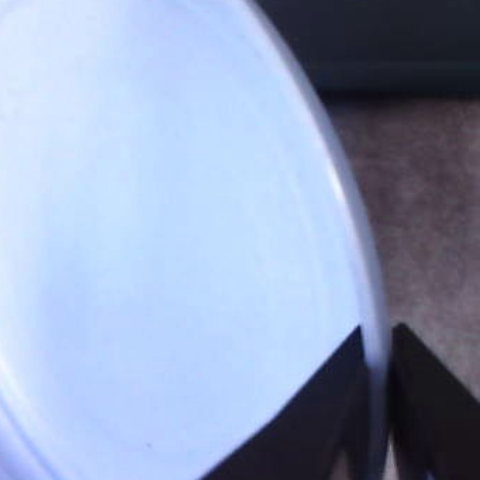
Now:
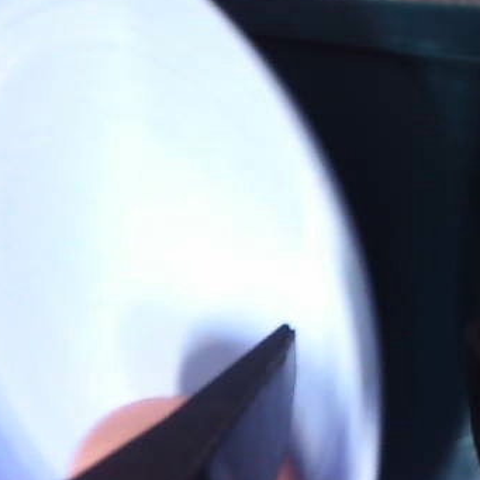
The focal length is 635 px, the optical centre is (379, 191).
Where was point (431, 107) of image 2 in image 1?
out of view
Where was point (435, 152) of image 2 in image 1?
out of view
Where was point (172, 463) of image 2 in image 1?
on the gripper
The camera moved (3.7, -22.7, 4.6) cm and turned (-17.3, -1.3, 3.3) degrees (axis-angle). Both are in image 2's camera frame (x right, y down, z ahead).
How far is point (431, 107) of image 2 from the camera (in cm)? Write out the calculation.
Match in image 1: out of view, so can't triangulate
Depth: about 12.8 cm
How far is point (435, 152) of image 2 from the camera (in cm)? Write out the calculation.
Match in image 1: out of view, so can't triangulate
Depth: about 12.9 cm
